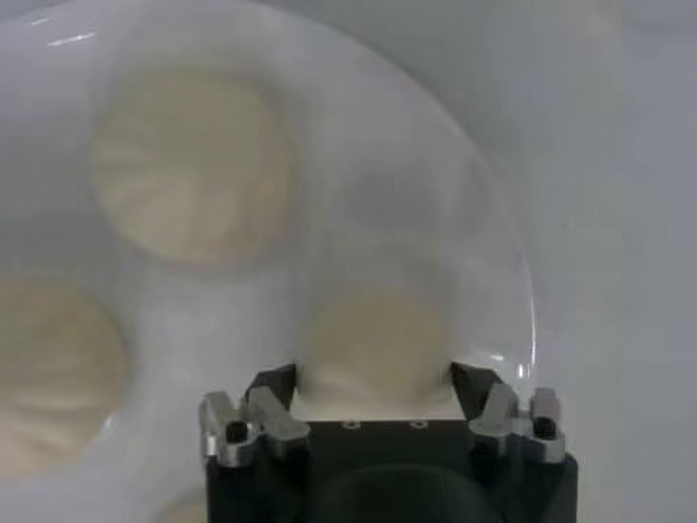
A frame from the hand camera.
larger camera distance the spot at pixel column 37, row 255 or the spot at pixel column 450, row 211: spot at pixel column 450, row 211
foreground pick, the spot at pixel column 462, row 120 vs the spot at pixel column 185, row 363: spot at pixel column 185, row 363
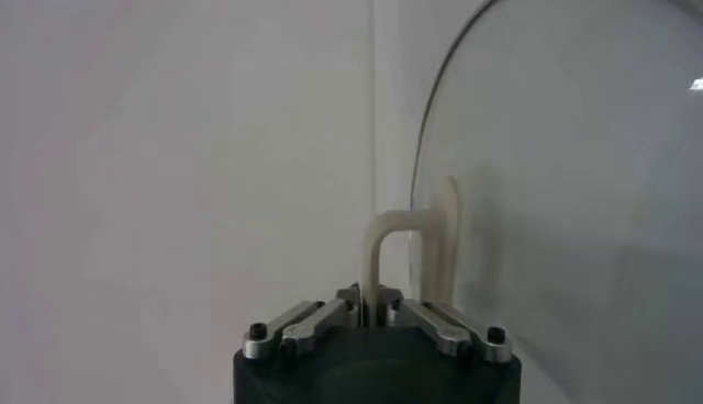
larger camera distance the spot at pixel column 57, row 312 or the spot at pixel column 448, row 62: spot at pixel column 57, row 312
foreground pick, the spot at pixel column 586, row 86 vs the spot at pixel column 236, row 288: spot at pixel column 586, row 86
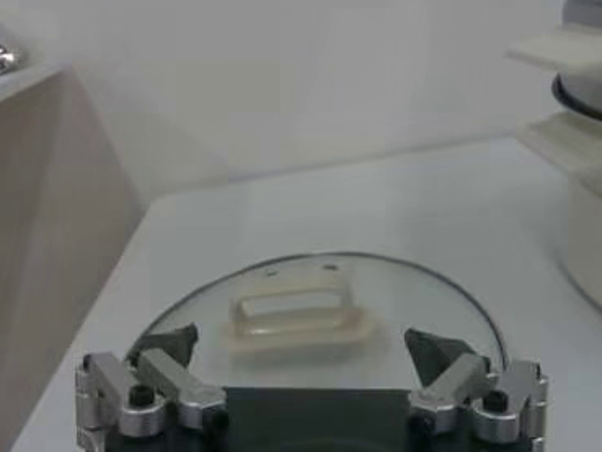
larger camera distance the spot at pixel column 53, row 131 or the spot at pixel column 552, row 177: spot at pixel column 53, row 131
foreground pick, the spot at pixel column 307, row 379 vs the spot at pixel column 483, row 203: spot at pixel column 307, row 379
